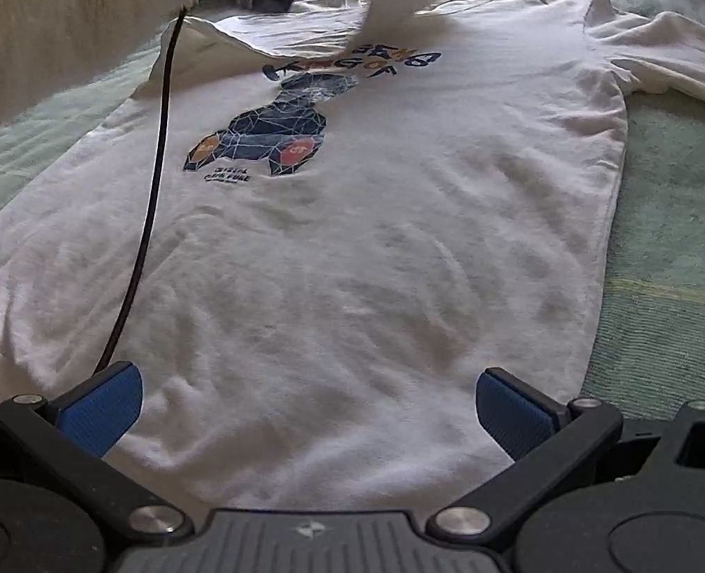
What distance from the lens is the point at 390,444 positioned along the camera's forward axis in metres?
0.176

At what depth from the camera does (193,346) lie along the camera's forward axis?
0.219 meters

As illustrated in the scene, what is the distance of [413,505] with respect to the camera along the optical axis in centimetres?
16.2

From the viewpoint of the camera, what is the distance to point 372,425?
0.182m

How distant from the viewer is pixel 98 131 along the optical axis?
1.335 feet

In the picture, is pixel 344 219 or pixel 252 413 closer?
pixel 252 413

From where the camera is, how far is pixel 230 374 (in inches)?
8.13

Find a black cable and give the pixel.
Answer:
[155, 188]

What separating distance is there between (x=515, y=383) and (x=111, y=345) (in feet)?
0.616

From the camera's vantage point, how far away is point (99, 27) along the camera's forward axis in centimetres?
20.3

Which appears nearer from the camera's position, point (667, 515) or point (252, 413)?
point (667, 515)

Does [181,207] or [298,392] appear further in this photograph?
[181,207]

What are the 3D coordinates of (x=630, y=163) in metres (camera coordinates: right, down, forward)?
(0.146, -0.060, 0.238)

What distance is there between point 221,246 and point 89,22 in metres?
0.131

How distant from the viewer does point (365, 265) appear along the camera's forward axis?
8.94 inches

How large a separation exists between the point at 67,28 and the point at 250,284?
149 mm

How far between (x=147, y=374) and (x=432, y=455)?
0.127 m

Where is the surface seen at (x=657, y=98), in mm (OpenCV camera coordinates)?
(191, -111, 267)
